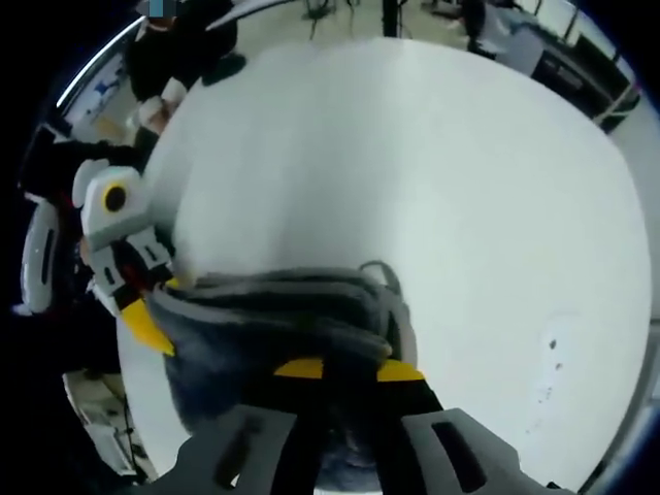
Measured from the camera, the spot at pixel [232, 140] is 0.207 m away.
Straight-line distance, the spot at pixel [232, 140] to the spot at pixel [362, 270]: 0.211 m.
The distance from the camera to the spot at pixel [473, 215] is 0.165 m.
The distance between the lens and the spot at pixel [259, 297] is 0.133 m.
